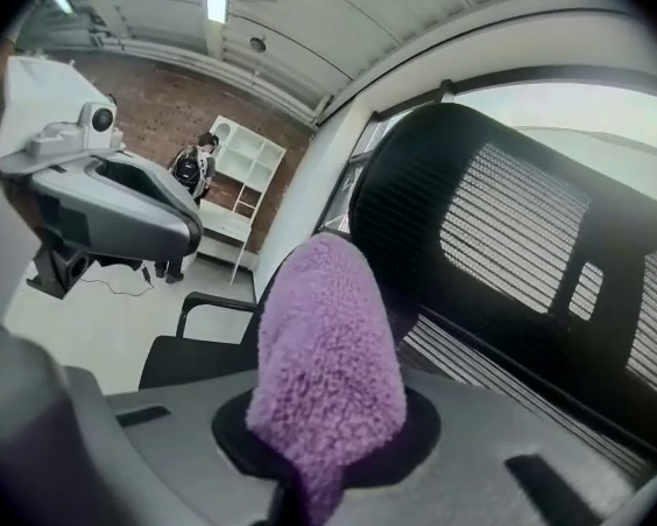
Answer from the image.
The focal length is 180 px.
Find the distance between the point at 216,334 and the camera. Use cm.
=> 126.1 centimetres
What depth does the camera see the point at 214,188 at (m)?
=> 2.124 metres
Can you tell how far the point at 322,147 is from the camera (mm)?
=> 1873 millimetres
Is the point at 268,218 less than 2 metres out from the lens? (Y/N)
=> N
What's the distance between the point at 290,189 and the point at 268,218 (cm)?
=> 61.0 centimetres
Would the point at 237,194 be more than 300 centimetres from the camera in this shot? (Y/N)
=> N
